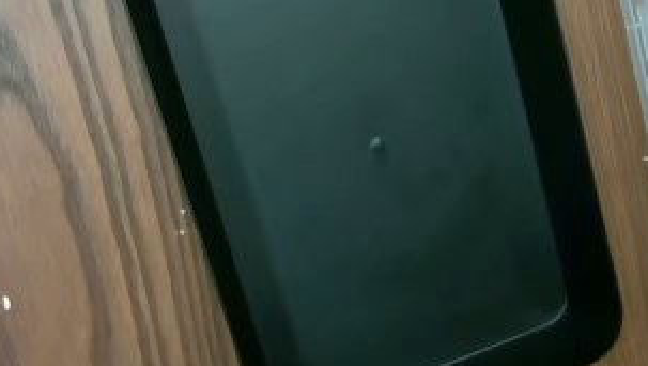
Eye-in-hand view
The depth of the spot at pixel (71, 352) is 340 mm.
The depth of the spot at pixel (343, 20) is 347 mm.
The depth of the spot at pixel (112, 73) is 333 mm.
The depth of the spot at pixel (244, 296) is 351 mm.
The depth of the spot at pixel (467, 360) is 372 mm.
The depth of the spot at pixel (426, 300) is 366 mm.
